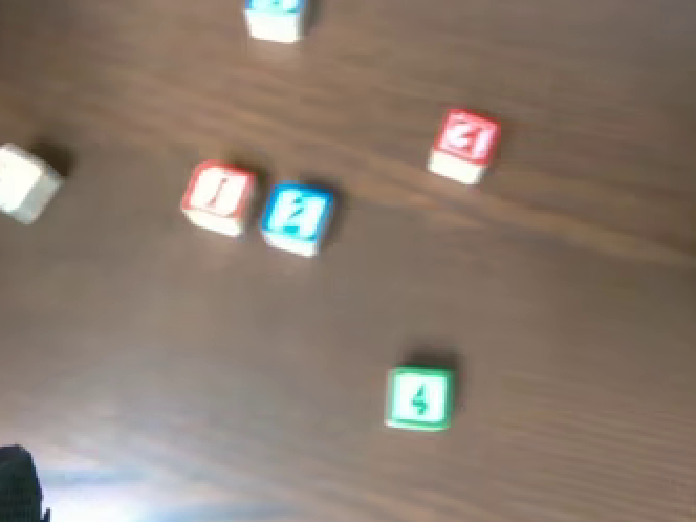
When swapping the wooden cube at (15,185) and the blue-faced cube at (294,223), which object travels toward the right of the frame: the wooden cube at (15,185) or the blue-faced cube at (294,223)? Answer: The wooden cube
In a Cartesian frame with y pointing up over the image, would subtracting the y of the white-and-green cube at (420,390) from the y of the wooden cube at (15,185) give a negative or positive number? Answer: Positive
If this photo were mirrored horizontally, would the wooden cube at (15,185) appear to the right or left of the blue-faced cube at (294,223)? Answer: Right
